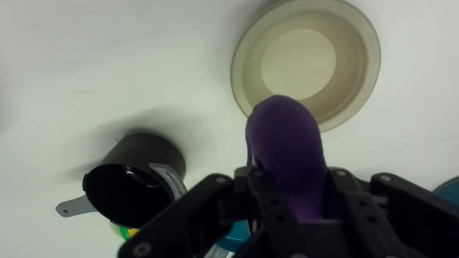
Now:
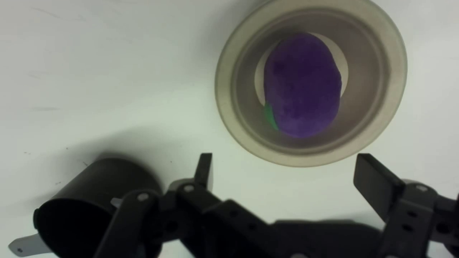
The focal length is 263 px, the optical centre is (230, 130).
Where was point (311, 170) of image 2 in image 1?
hidden
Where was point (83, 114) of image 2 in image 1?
[116, 96]
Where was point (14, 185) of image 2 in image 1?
[53, 159]
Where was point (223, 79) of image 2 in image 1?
[238, 66]
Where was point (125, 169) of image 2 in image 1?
[154, 141]
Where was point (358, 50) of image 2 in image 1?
[344, 42]
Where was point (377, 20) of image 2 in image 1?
[358, 19]
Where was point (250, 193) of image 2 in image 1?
hidden
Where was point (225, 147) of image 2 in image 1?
[236, 122]
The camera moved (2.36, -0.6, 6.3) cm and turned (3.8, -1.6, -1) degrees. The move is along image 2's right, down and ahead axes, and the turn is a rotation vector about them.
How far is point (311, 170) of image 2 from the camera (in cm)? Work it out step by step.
Match in image 1: hidden, so can't triangulate
Depth ~ 30.5 cm
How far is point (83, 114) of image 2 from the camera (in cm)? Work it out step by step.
Match in image 1: (116, 96)
Lens distortion: small
With the camera's turn undone = (116, 96) rotated by (-3.8, 1.6, 1) degrees = (126, 112)
Disparity in x = 126 - 83 = 43 px
Pixels from centre = 126 - 230 = -104 px
Depth = (focal length * move right - pixels from centre * move ahead) / disparity = (263 * 2.36 - (-104) * 6.3) / 43 = (620.68 - (-655.2)) / 43 = 1275.88 / 43 = 29.7 cm
